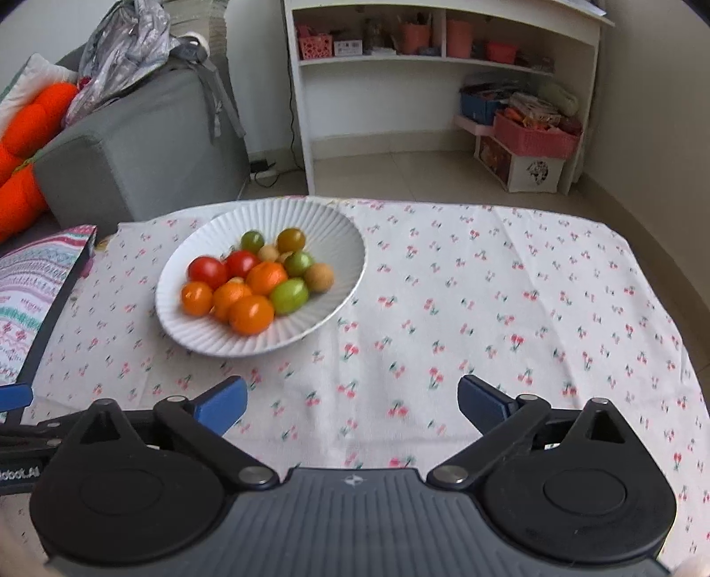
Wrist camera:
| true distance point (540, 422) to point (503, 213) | 40 cm |
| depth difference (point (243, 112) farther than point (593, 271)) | 73 cm |
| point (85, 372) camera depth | 28 cm |
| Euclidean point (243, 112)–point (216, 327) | 112 cm |
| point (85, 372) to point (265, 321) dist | 24 cm |
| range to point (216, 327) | 28 cm |
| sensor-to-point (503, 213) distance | 41 cm |
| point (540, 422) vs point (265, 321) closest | Point (540, 422) |
